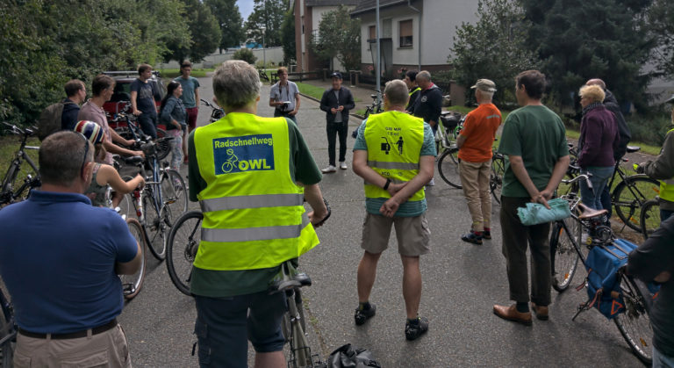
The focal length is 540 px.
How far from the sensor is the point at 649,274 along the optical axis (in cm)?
254

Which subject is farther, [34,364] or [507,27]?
[507,27]

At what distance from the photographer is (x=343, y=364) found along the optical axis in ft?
8.07

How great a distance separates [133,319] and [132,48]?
20.4 m

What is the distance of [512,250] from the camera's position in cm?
446

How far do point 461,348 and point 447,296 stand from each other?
954 mm

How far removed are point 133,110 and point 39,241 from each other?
9065mm

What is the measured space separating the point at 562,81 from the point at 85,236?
19.8 metres

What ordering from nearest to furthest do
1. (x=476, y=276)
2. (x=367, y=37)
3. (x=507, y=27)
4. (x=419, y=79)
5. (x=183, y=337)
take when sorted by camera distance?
(x=183, y=337) → (x=476, y=276) → (x=419, y=79) → (x=507, y=27) → (x=367, y=37)

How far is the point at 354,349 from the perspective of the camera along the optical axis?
2576mm

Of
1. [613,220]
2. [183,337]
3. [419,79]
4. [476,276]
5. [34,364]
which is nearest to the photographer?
[34,364]

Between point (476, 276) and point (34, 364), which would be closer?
point (34, 364)

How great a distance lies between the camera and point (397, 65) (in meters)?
29.4

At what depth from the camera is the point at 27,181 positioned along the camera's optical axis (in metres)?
6.47

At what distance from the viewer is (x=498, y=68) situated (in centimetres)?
1873

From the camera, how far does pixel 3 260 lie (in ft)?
7.61

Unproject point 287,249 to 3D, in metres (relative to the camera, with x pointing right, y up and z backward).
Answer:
(-0.25, -0.33, -2.67)

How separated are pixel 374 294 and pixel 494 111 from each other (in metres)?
2.90

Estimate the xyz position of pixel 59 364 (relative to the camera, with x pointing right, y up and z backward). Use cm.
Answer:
(-121, -79, -234)

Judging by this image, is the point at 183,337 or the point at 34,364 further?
the point at 183,337

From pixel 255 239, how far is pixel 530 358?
96.3 inches

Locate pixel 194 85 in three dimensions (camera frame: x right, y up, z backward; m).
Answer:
(-3.03, 2.09, -11.42)

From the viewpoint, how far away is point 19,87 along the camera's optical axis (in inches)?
511
